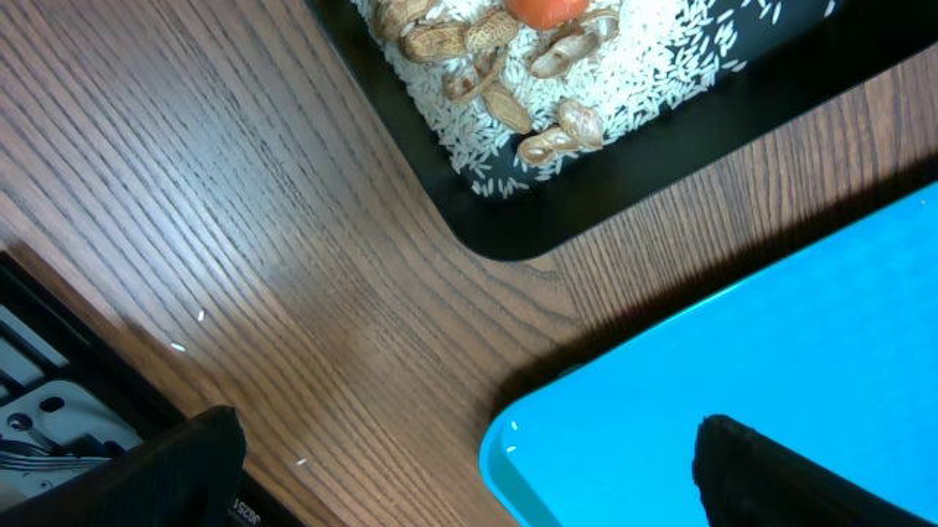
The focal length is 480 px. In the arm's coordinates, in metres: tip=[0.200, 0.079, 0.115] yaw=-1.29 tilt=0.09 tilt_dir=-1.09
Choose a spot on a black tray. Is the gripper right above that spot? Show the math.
Black tray: pixel (815, 53)
Where the gripper would land: (444, 223)
Offset right in the picture ≈ 0.137 m
Offset up in the picture ≈ 0.070 m
Picture right, in the arm's axes = (cos(yaw), sin(yaw)) = (cos(-1.29), sin(-1.29)) = (0.277, -0.961)
Picture up, in the arm's axes = (-sin(yaw), cos(yaw)) = (0.961, 0.277)
Move = offset right × picture right + offset up × picture up = 0.137 × (0.277, -0.961) + 0.070 × (0.961, 0.277) = (0.105, -0.112) m
New position = tip + move = (0.200, 0.079) + (0.105, -0.112) = (0.305, -0.033) m
Distance to move = √(0.105² + (-0.112)²) = 0.154 m
Lined up (within 0.02 m)? 0.154 ≥ 0.02, so no
